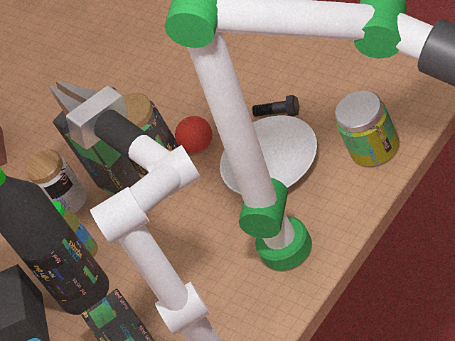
**Taking depth into account, what's the distance between the jar @ (57, 180) and the point at (440, 182)?
(1) 1.0 m
(2) 0.6 m**
1

**how far is it the bolt @ (278, 107) to the point at (76, 182)
(1) 0.7 m
(2) 0.2 m
(3) 0.1 m
(4) 0.4 m**
4

**the depth at the bolt @ (278, 107)?
(1) 2.2 m
(2) 1.0 m
(3) 4.6 m
(4) 0.5 m**
1

**the depth at the point at (274, 315)?
(1) 3.1 m
(2) 2.0 m**
2

**Let me know the depth of the point at (76, 182).
(1) 2.2 m
(2) 1.2 m**
1

**Need depth of the jar @ (57, 180) from the camera.
(1) 2.2 m
(2) 4.7 m
(3) 7.0 m
(4) 3.2 m**
1

**Which is further off, the point at (440, 182) or the point at (186, 89)?
(1) the point at (186, 89)
(2) the point at (440, 182)**
2

